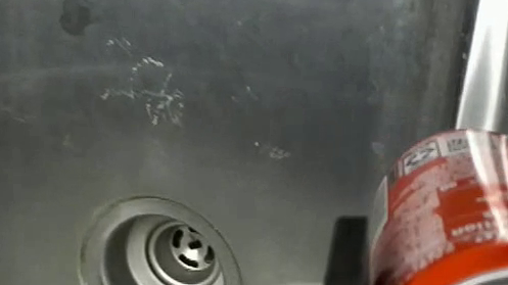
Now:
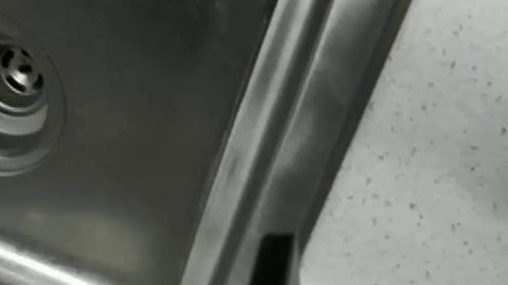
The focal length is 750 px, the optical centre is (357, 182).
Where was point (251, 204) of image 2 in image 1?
out of view
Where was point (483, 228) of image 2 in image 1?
out of view
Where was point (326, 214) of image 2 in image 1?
out of view
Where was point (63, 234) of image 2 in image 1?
out of view
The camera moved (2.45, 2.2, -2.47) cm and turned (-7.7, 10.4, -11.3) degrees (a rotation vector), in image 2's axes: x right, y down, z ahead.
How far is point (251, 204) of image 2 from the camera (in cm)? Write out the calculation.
Match in image 1: out of view, so can't triangulate
Depth by eye ≈ 34.6 cm
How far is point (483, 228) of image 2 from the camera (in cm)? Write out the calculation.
Match in image 1: out of view, so can't triangulate
Depth by eye ≈ 34.1 cm
